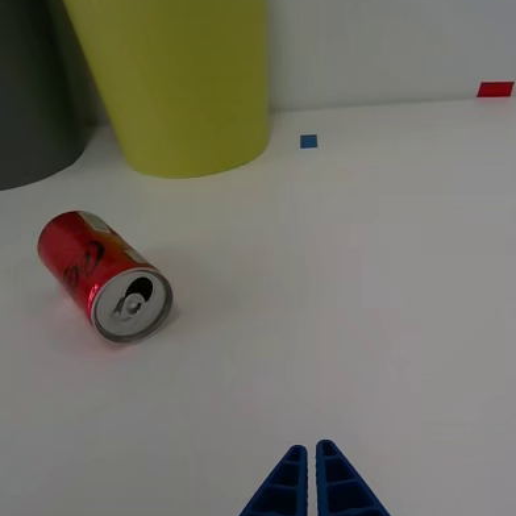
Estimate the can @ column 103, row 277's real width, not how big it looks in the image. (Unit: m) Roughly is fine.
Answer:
It's about 0.05 m across.
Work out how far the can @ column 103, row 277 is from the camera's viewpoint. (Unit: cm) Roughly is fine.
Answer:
The camera is 30 cm from the can @ column 103, row 277.
